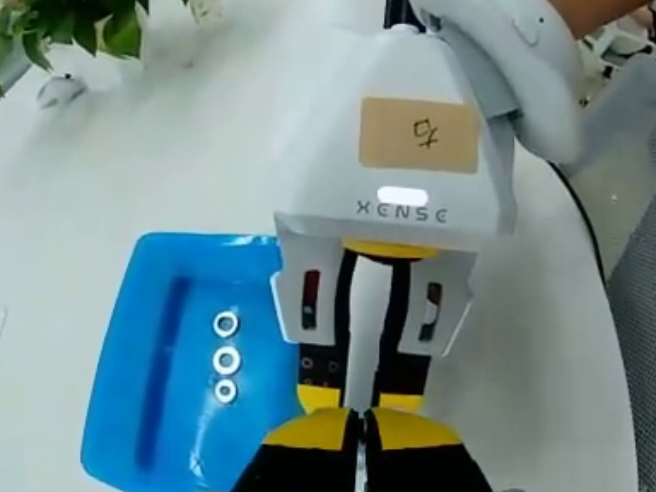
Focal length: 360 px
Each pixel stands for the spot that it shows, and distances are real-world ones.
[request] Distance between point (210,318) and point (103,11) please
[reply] 44.6 centimetres
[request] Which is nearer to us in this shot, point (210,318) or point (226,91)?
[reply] Point (210,318)
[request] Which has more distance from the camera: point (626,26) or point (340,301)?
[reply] Point (626,26)
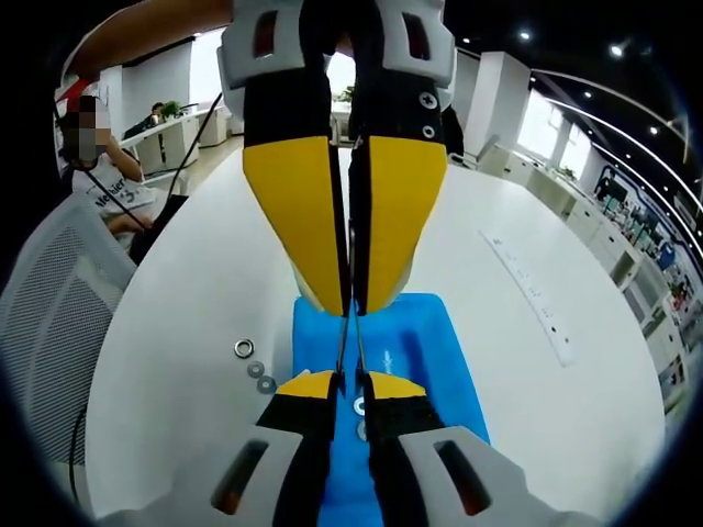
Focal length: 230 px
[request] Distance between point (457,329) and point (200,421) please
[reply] 26.7 centimetres
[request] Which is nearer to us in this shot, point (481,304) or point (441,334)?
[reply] Point (441,334)
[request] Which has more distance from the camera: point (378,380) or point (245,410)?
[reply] Point (245,410)
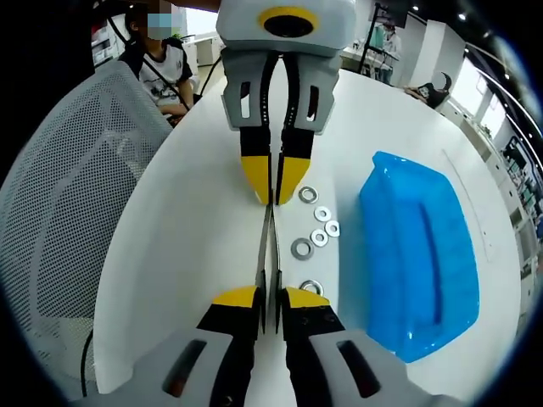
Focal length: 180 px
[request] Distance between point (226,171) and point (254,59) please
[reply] 11.7 centimetres
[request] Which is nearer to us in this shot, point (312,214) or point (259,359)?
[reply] Point (259,359)
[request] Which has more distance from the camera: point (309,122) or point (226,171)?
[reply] Point (226,171)
